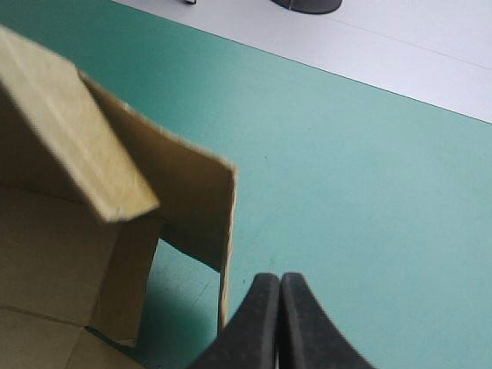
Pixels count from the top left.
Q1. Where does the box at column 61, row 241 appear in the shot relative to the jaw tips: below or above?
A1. above

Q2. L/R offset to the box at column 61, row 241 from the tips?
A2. left: 190 millimeters

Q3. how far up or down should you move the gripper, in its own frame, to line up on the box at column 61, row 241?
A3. down: 106 millimeters

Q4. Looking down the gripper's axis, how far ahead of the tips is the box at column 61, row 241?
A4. 241 millimeters

